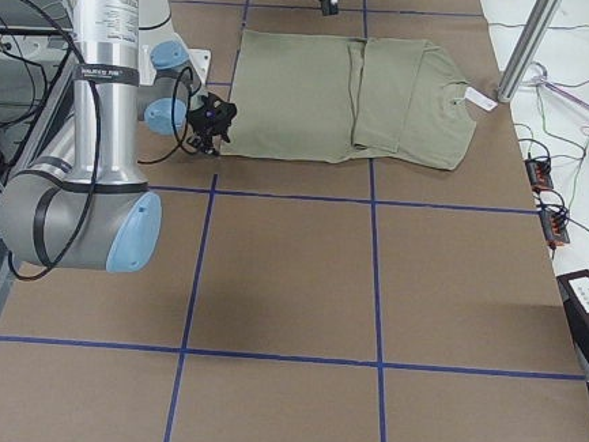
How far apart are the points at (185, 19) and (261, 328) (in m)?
1.099
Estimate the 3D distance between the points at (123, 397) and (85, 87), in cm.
60.8
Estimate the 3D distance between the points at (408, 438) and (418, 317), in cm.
24.3
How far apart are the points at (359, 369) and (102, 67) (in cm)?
72.4
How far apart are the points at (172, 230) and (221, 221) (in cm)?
11.7
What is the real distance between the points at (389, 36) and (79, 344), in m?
1.278
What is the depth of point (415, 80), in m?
1.494
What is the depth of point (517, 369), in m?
1.000
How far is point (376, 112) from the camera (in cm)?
140.8
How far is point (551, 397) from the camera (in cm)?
96.6
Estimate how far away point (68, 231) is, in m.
0.677
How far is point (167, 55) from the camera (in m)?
1.033
